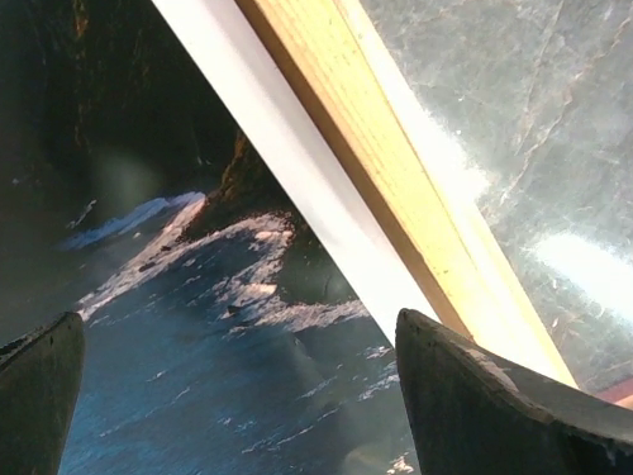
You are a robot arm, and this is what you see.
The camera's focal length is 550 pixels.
**What depth would a depth sensor at the camera report for the point at x=134, y=238?
[A] 15.5 cm
[B] 7.6 cm**
[A] 15.5 cm

**How far do you reckon the point at x=134, y=238 is from the point at x=125, y=142?**
2.9 cm

**Depth to the point at x=184, y=180, please.
[A] 14.9 cm
[B] 9.2 cm**
[A] 14.9 cm

**how far the point at x=242, y=93 from the point at x=400, y=253
[A] 6.5 cm
[B] 12.0 cm**
[A] 6.5 cm

**Please determine how far apart the point at x=494, y=55 and the point at x=184, y=180 are.
[A] 5.3 cm
[B] 8.8 cm
[C] 14.4 cm**
[B] 8.8 cm

**What's the depth of the point at x=242, y=93 in this frame?
[A] 21.8 cm
[B] 14.2 cm**
[B] 14.2 cm

